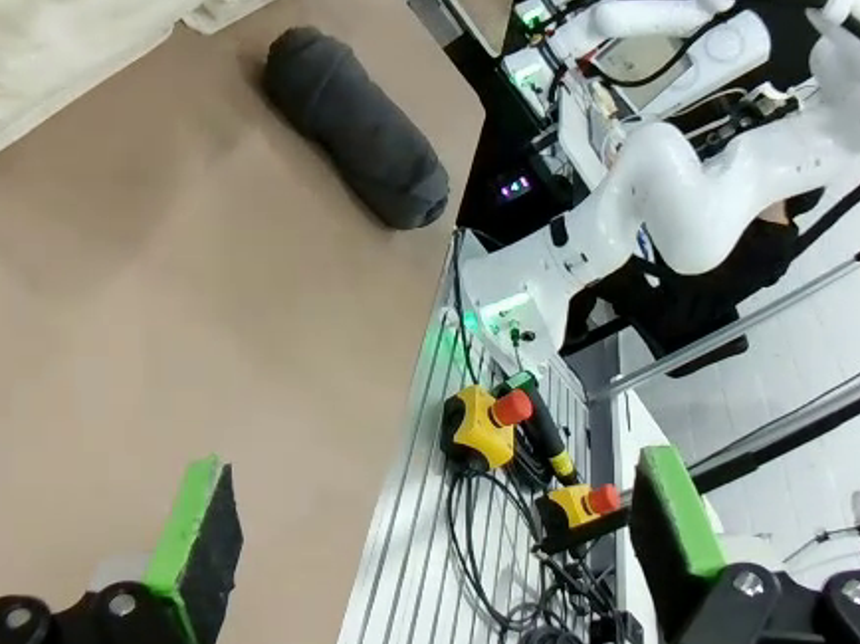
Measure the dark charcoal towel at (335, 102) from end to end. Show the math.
True size ≈ 20.9 cm
Endpoints: (278, 40), (438, 214)
Size in the image = sqrt((438 - 278)^2 + (214 - 40)^2) = 236 px
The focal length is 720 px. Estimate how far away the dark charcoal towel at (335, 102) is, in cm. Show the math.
Distance from the camera = focal length * true size / size in the image = 720 * 20.9 / 236 = 63.8 cm
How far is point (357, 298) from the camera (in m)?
0.570
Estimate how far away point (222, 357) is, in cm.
41.8
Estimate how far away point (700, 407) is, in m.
2.751
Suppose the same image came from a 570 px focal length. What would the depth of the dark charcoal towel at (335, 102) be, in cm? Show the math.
Distance from the camera = focal length * true size / size in the image = 570 * 20.9 / 236 = 50.5 cm
